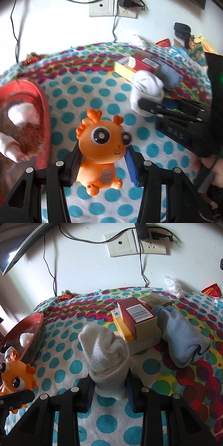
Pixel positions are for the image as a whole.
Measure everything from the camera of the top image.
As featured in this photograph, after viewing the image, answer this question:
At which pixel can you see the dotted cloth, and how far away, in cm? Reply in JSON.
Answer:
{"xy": [87, 95], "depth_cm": 20.4}

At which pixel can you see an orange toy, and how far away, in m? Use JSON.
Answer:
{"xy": [102, 147], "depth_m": 0.085}

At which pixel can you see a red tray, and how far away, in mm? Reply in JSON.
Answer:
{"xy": [44, 109], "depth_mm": 139}

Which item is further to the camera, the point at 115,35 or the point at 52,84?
the point at 115,35

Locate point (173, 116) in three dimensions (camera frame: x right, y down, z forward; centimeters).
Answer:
(7.9, 0.6, 11.6)

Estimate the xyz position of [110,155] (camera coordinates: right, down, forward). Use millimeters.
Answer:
(-1, 38, 86)

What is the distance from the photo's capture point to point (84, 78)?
230 mm

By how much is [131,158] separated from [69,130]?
12.1cm

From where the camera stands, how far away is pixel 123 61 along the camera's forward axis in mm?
227

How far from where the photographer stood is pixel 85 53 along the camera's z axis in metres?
0.294

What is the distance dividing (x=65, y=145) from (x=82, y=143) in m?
0.080

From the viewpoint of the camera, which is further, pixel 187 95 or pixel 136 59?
pixel 187 95

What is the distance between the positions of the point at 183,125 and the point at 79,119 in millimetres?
158

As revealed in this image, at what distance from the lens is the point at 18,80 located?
0.174 metres

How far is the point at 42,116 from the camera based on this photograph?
16.9 centimetres

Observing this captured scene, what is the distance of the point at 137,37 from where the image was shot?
1.015 feet

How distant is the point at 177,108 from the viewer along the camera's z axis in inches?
6.25

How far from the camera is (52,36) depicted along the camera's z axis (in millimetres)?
247

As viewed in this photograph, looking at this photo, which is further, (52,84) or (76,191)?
(52,84)

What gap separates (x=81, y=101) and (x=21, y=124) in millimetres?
126
